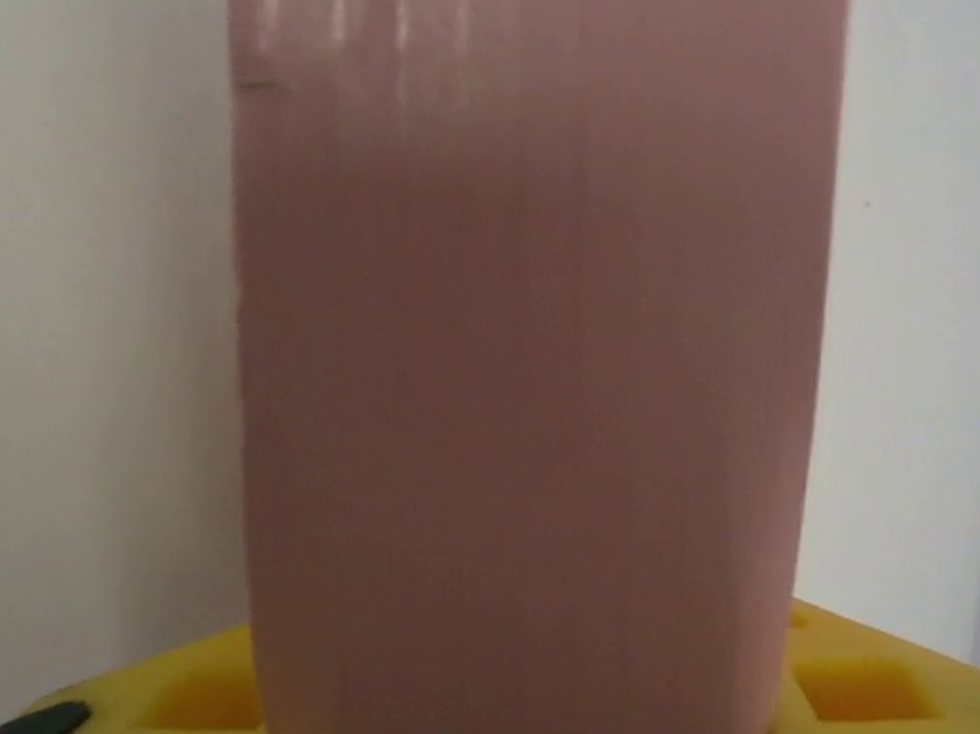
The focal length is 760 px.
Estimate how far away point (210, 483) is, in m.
0.120
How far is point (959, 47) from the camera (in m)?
0.332
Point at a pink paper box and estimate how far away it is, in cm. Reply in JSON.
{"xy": [527, 322], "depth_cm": 5.3}
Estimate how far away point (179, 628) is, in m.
0.119
